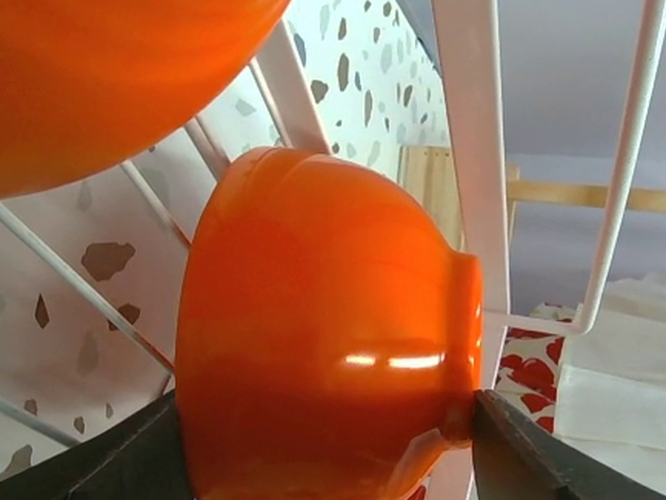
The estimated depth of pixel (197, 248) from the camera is 12 centimetres.
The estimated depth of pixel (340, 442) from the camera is 11 centimetres.
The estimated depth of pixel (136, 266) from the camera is 20 centimetres.
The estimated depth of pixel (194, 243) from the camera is 12 centimetres.
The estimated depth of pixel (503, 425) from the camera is 11 centimetres.
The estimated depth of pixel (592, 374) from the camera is 38 centimetres.
